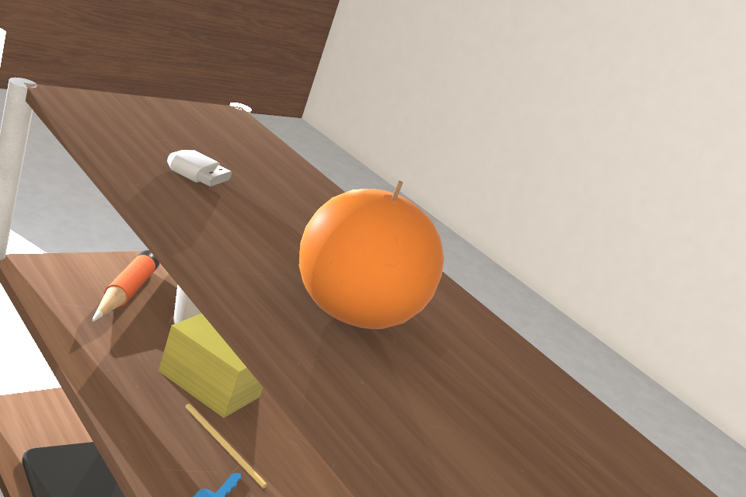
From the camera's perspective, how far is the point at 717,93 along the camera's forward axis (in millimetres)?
3086

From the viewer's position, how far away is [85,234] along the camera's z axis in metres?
2.809

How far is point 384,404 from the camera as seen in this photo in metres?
0.388

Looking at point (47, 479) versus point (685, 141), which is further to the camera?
point (685, 141)

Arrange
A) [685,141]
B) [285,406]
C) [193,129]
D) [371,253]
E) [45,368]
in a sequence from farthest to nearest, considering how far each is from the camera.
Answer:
1. [685,141]
2. [45,368]
3. [193,129]
4. [371,253]
5. [285,406]

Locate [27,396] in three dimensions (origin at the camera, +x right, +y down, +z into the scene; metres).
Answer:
(-0.301, 0.129, 0.735)

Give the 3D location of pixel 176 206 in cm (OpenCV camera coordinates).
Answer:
(-11.7, -2.5, 50.1)

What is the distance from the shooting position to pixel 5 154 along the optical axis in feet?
1.998

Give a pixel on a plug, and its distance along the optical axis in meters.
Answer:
(198, 167), 0.538 meters

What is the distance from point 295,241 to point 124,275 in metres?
0.203

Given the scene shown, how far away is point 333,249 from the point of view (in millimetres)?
410

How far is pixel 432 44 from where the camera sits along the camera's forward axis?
13.441 feet

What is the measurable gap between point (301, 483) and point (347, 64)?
4.169 meters

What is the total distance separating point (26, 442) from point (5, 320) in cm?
19.1

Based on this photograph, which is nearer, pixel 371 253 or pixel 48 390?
pixel 371 253

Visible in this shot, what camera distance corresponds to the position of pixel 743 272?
3.037 meters

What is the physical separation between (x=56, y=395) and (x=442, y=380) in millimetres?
456

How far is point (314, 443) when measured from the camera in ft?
1.178
